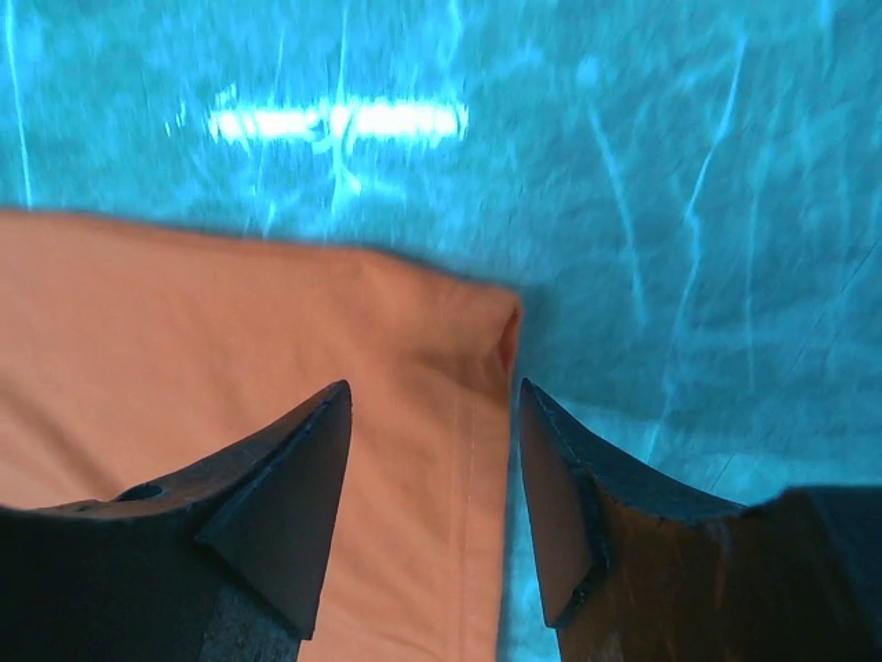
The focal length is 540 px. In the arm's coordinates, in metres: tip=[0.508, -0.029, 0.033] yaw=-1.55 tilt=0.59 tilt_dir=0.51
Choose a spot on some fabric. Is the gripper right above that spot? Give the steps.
Fabric: pixel (155, 344)
Spot straight below the gripper: (451, 371)
Gap right in the image ≈ -0.113 m
Gap up in the image ≈ -0.004 m
Image right, in the arm's axes = (cos(yaw), sin(yaw)) = (cos(-1.55), sin(-1.55)) = (0.021, -1.000)
Image up, in the arm's axes = (-sin(yaw), cos(yaw)) = (1.000, 0.021)
Move = gap right * image right + gap up * image up = -0.113 * (0.021, -1.000) + (-0.004) * (1.000, 0.021) = (-0.006, 0.113) m
Target = tip + move = (0.508, -0.029) + (-0.006, 0.113) = (0.502, 0.084) m
Length of the move = sqrt((-0.006)^2 + 0.113^2) = 0.113 m
Lined up (within 0.02 m)? 0.113 >= 0.02, so no
